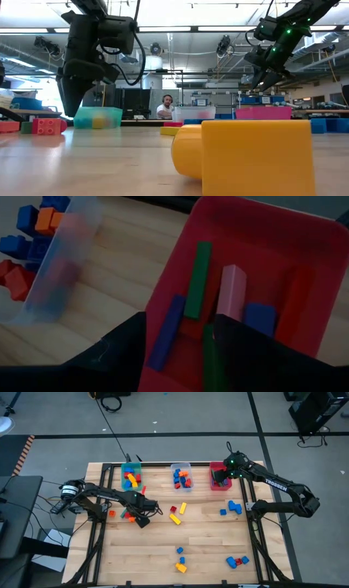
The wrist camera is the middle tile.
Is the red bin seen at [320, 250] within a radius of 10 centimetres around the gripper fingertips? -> No.
